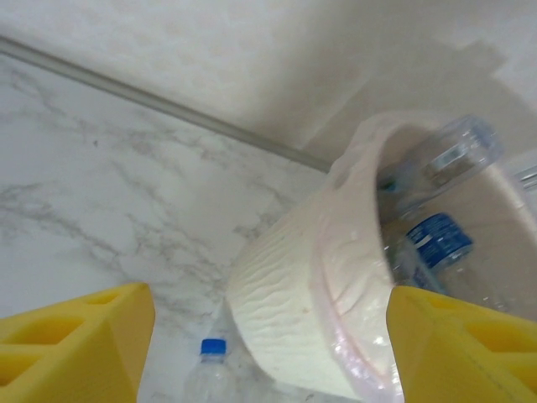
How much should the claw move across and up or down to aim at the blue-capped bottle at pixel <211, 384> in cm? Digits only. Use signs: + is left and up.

(7.3, -32.4)

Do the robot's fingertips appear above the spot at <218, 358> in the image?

yes

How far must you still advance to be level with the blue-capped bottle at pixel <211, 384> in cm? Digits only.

16.9

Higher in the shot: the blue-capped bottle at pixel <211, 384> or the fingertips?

the fingertips

